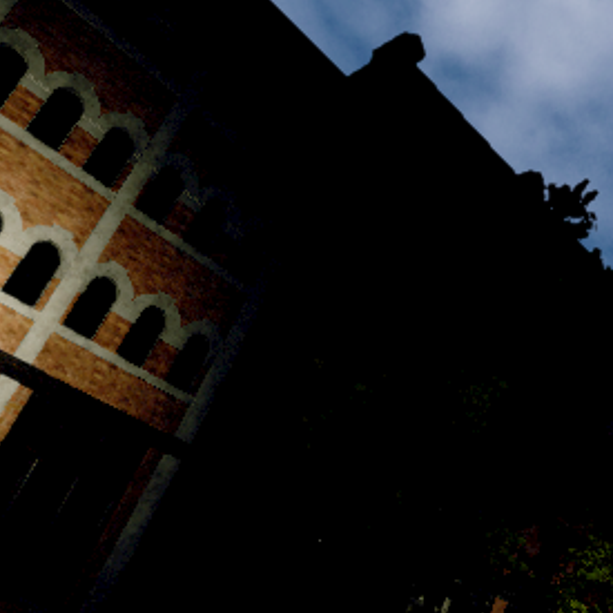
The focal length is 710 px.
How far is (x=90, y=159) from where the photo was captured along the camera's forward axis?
1399 cm

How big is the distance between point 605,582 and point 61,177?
15358 millimetres

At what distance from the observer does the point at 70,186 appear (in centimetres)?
1359

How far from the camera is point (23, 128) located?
43.8 feet

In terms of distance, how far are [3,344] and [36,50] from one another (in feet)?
16.2

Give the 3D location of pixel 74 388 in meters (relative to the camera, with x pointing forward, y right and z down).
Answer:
(13.06, -3.77, 1.50)

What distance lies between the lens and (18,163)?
43.5 feet

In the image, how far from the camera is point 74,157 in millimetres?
13688

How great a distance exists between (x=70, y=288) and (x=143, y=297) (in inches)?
49.8

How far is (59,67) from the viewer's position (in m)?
13.7

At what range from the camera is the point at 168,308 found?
14.2 m

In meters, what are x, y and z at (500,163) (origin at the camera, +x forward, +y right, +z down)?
(19.36, 5.41, -3.82)

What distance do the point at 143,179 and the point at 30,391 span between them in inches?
167

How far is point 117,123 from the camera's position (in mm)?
14097

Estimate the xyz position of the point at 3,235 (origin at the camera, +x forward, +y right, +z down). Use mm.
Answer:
(12974, -4696, -1027)

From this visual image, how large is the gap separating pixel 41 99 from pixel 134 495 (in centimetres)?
696

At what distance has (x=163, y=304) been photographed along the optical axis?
46.5 feet
